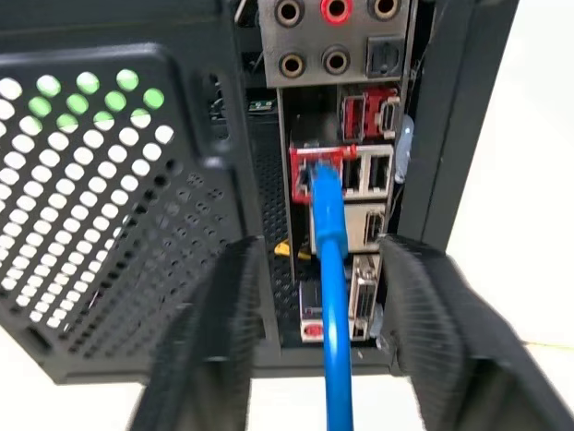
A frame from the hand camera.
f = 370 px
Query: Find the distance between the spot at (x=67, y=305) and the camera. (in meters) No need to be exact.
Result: 0.15 m
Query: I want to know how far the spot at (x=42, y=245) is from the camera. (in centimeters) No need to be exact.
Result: 13 cm
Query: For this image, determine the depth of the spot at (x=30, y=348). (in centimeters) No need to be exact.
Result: 17 cm
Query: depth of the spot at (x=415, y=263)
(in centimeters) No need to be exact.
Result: 8 cm
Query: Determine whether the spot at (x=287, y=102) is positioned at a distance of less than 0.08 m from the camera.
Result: no
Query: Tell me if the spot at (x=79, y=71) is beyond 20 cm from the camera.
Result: no
